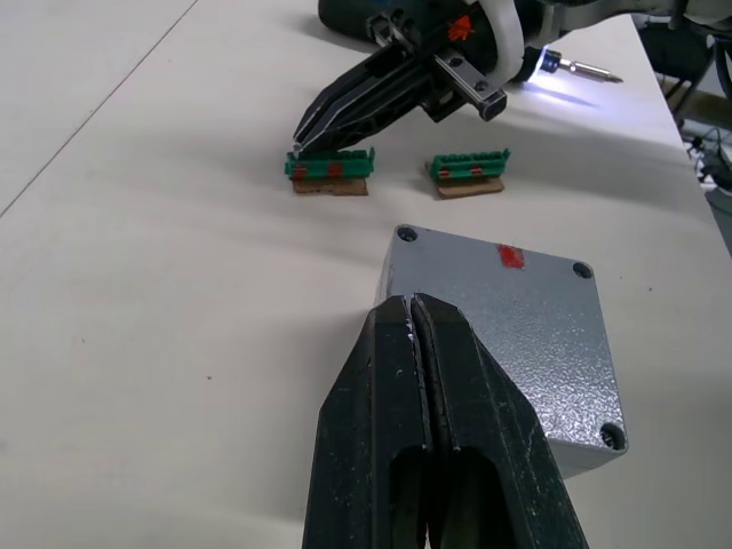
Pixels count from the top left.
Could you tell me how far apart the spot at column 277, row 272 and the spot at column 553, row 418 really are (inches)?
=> 4.8 in
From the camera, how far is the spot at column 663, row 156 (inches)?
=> 11.8 in
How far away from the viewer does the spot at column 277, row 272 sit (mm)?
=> 193 mm
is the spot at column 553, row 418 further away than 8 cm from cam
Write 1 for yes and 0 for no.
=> 1
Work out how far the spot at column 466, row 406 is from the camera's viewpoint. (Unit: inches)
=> 2.4 in
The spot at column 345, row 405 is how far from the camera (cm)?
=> 6.5 cm
